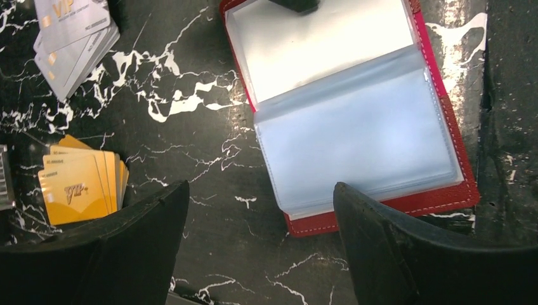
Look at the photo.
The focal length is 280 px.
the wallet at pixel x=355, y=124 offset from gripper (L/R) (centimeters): 5.2 to the right
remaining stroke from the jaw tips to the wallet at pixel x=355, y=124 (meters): 0.027
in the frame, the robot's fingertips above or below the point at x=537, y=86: below
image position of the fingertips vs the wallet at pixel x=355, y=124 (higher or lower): lower
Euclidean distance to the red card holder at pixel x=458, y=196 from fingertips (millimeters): 102
